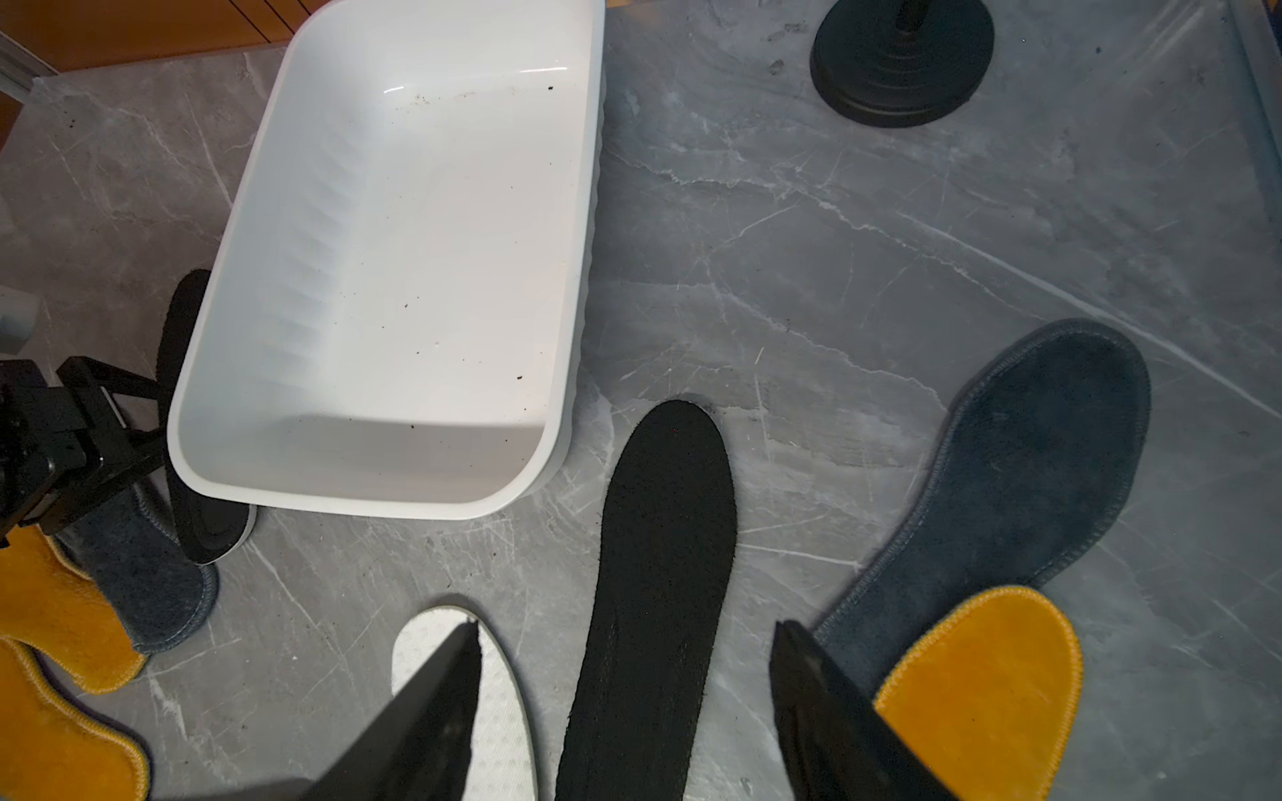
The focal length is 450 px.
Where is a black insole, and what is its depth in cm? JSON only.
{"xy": [670, 526], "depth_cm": 26.7}
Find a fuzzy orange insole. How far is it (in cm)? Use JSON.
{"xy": [977, 699], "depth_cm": 21.8}
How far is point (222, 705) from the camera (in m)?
0.296
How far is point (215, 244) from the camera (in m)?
0.404
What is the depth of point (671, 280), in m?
0.311
